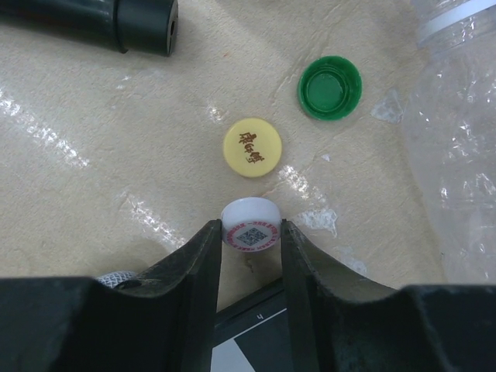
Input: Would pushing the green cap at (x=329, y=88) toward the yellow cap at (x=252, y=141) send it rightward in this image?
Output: no
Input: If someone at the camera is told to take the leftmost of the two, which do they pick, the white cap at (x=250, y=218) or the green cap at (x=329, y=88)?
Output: the white cap
